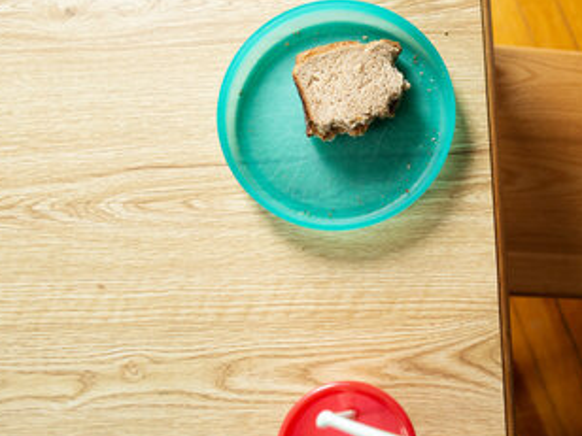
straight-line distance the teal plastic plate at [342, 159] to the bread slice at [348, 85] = 6.1 cm
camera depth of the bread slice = 52.1 cm
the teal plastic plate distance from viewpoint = 55.4 cm
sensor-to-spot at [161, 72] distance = 56.7 cm
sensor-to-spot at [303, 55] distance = 54.8 cm
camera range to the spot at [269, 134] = 55.9 cm
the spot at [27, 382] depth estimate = 53.8 cm
